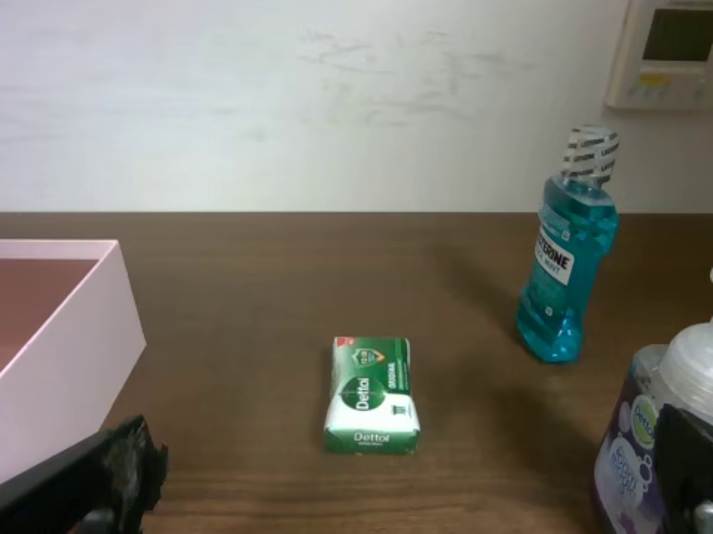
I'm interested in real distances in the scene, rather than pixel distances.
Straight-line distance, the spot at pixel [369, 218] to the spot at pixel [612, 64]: 34.5 cm.
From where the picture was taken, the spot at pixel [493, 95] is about 56.5 cm away.
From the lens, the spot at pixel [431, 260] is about 51.9 cm away.
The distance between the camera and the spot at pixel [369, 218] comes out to 61.4 cm.
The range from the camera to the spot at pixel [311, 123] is 57.6 cm.
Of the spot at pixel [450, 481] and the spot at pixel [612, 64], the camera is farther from the spot at pixel [612, 64].
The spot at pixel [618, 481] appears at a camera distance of 23.8 cm.
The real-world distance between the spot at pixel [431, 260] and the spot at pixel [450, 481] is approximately 27.5 cm.
